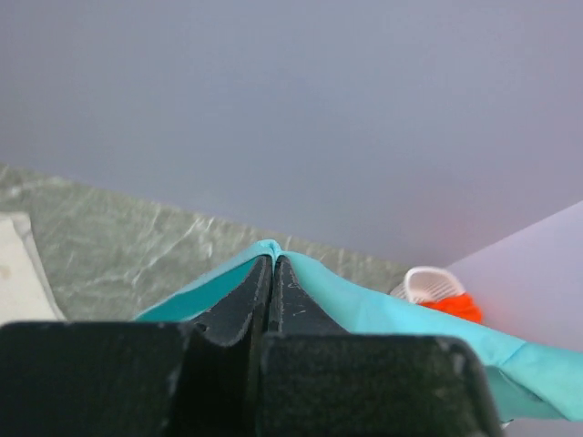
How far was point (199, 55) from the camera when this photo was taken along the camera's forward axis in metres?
0.431

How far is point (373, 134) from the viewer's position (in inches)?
22.19

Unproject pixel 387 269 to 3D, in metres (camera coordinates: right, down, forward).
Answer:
(0.253, 0.125, 0.925)

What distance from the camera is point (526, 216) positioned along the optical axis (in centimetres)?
81.6

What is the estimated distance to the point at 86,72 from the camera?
436 mm

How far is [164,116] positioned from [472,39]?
0.418 m

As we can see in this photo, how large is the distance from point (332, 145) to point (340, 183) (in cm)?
10.1

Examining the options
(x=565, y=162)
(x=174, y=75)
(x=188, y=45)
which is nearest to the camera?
(x=188, y=45)

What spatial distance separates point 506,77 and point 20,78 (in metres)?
0.639

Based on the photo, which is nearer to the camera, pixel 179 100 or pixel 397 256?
pixel 179 100

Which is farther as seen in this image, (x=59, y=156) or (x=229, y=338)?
(x=59, y=156)

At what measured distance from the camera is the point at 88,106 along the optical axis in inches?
18.75

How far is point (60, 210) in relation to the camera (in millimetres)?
544

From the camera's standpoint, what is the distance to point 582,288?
0.742 m

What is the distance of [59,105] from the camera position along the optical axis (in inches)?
18.54

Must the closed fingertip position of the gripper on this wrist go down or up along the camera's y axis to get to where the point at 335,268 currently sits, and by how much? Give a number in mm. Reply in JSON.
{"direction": "down", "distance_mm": 91}

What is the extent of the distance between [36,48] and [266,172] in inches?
13.68

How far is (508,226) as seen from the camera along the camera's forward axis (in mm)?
849

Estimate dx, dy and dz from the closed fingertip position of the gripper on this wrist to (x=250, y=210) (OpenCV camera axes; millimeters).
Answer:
(-71, -37, 555)

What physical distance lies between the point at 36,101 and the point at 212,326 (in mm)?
531

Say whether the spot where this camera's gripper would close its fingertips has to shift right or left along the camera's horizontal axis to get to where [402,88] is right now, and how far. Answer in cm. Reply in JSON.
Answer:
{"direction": "right", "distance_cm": 16.3}

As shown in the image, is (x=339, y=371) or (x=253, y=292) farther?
(x=253, y=292)

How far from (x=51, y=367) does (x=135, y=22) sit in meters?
0.456

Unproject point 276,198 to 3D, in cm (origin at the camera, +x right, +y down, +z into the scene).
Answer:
(-2.6, -4.2, 68.1)

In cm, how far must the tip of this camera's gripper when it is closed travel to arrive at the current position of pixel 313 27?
36.1

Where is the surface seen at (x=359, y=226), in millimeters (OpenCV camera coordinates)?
(153, 12, 790)

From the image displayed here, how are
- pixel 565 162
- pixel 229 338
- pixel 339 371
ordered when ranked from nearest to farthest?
pixel 339 371 → pixel 229 338 → pixel 565 162
